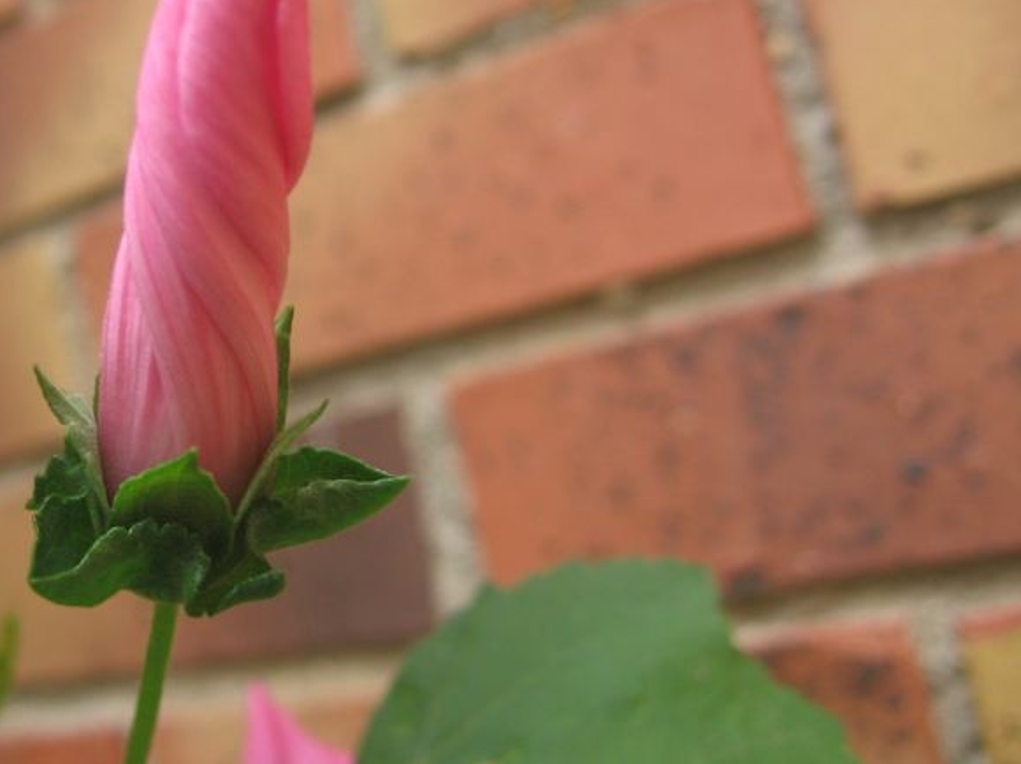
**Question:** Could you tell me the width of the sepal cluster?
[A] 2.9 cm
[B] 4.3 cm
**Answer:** A

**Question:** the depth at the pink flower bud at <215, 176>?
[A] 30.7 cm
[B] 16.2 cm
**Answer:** B

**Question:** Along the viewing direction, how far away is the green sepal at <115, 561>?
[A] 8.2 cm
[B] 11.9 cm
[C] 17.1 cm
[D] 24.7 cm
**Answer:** C

